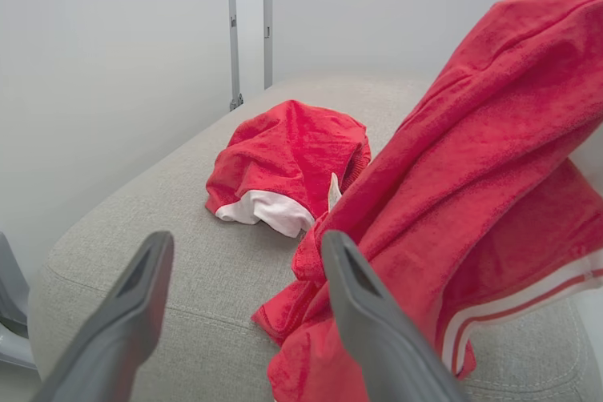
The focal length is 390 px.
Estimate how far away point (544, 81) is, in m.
0.158
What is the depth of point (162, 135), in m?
1.082
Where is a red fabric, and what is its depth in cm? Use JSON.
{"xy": [471, 212], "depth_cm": 17.4}
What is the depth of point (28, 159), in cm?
68.8
